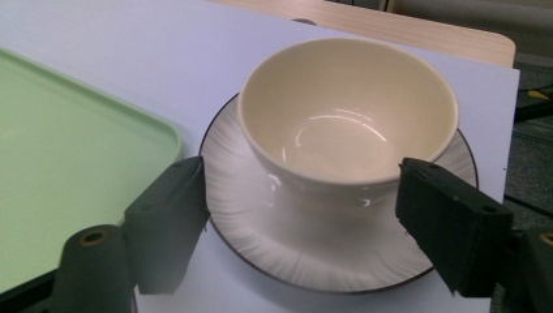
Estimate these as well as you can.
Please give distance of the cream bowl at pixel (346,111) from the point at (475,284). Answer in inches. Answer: Around 6.1 inches.
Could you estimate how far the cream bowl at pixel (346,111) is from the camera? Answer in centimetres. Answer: Around 21.1 centimetres.
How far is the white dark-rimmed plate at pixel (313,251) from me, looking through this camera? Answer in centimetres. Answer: Around 17.6 centimetres.
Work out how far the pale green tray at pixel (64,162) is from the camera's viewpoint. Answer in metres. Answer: Around 0.238 metres.
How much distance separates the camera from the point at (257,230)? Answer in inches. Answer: Around 7.4 inches.
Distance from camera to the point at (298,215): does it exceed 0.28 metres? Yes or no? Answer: No.
